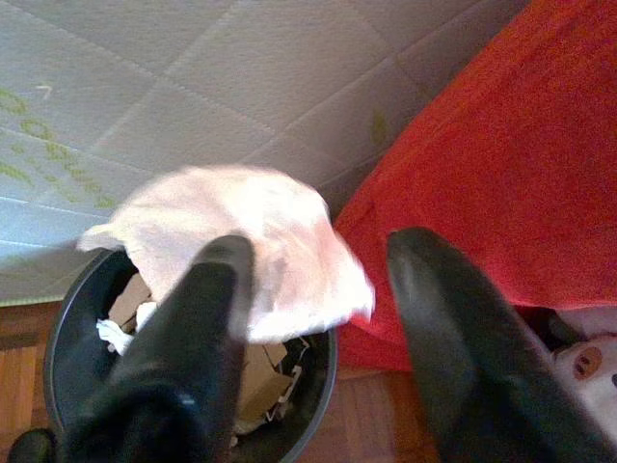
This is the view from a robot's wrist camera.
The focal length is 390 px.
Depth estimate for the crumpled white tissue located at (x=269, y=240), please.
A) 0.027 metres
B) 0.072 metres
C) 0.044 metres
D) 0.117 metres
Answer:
D) 0.117 metres
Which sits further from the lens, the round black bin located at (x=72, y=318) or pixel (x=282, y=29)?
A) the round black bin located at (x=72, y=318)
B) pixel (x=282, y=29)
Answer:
A) the round black bin located at (x=72, y=318)
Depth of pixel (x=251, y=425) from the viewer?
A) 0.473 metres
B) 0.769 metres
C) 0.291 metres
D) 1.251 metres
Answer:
A) 0.473 metres
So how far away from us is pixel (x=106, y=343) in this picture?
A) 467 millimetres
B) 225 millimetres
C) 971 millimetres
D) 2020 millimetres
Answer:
A) 467 millimetres
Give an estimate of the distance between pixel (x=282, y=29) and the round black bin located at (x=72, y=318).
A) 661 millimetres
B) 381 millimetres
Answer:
B) 381 millimetres
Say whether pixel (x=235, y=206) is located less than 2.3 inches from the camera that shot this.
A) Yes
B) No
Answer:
B) No
